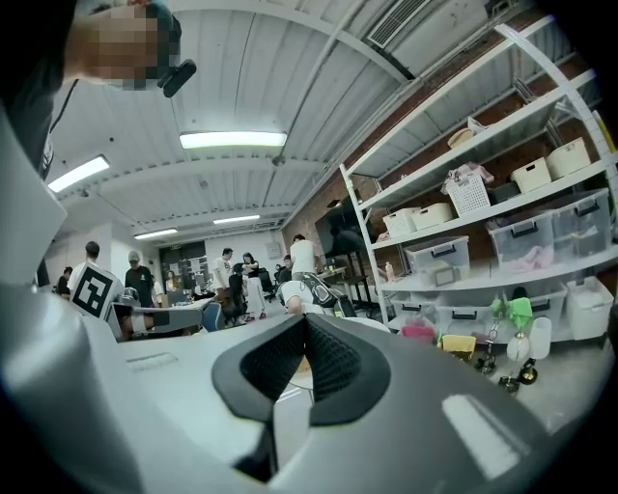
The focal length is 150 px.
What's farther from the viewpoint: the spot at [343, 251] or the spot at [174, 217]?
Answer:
The spot at [174, 217]
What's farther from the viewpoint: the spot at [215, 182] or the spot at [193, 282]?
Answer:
The spot at [193, 282]
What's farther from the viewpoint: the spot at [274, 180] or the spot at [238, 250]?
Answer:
The spot at [238, 250]
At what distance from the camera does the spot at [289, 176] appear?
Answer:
283 centimetres
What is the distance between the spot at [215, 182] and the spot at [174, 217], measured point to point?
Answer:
169 centimetres
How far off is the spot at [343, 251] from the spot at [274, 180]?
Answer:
201 centimetres
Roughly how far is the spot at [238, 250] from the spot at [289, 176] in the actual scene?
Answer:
276 centimetres
